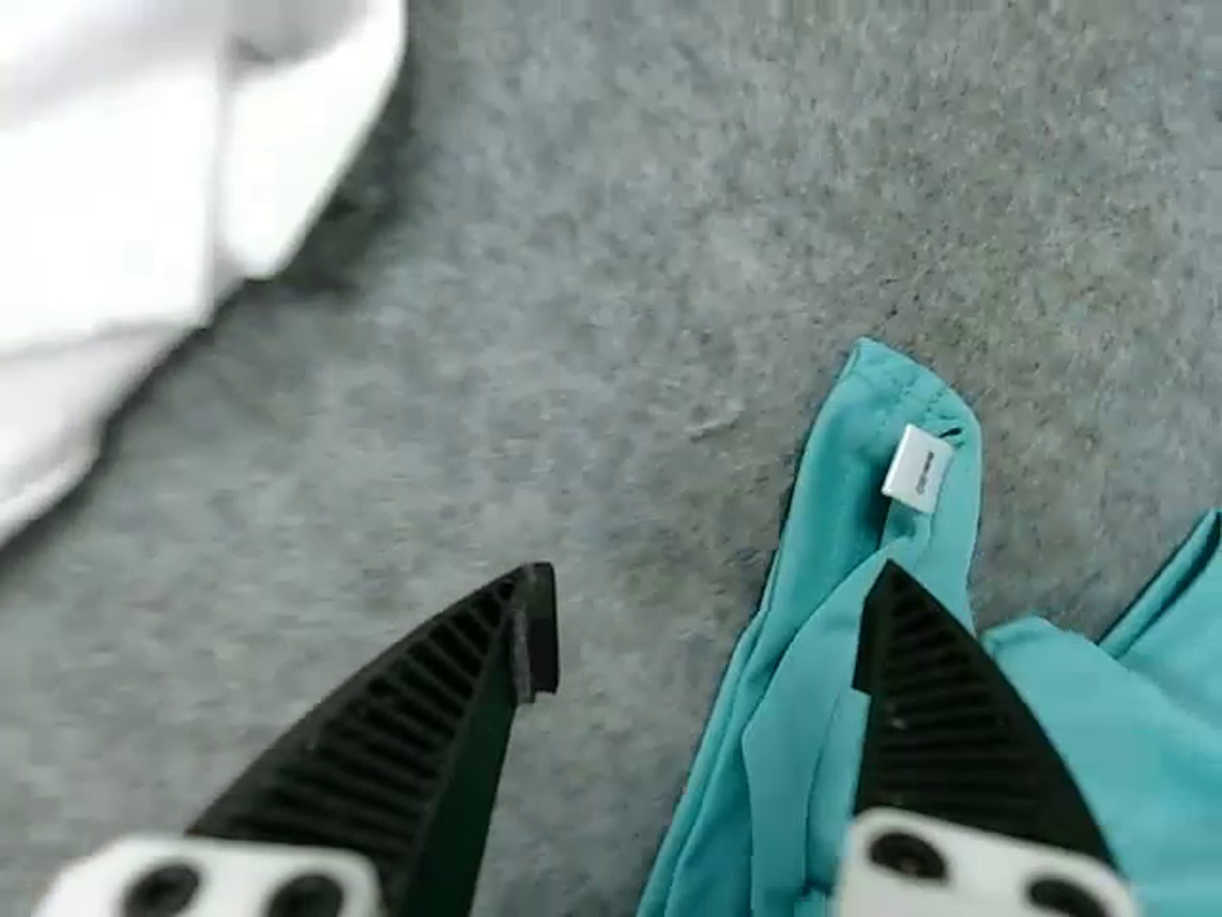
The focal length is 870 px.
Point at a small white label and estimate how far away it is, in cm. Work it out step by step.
Pixel: (923, 470)
Opposite edges: (906, 505), (931, 435)
Span in the image = √((931 − 906)² + (505 − 435)²) = 74 px
Real span ≈ 1.5 cm
Depth = focal length × real span / span in the image = 870 × 1.5 / 74 = 17.6 cm
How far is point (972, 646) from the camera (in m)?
0.106
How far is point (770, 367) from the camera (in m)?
0.177
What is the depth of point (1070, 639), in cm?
18.9
